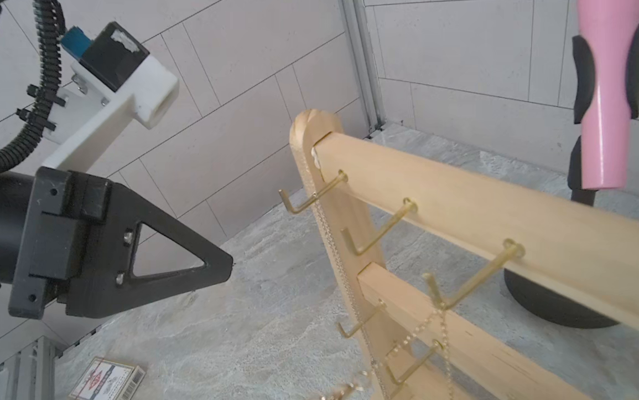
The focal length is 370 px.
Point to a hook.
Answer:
[492, 269]

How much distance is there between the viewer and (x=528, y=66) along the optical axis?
50.8 centimetres

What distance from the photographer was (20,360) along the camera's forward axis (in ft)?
1.845

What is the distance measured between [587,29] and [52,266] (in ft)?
1.141

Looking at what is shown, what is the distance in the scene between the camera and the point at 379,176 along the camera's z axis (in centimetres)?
16.1

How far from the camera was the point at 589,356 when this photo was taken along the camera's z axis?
0.345 meters

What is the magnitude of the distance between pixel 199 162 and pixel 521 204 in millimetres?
604

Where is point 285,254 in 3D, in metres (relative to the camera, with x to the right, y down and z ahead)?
(-0.055, 0.080, 0.566)

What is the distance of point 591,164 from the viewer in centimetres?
27.1

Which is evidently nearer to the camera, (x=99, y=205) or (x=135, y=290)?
(x=99, y=205)

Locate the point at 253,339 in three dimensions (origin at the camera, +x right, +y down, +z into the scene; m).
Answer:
(-0.087, 0.168, 0.464)

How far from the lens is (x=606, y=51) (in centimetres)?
26.3

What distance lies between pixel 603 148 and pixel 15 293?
0.350 m

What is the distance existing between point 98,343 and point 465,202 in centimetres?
61.3

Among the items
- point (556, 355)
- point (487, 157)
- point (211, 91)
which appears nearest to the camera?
point (556, 355)

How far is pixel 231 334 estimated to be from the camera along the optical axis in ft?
1.570

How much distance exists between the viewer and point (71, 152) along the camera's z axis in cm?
18.8

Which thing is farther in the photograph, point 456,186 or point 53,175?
point 53,175
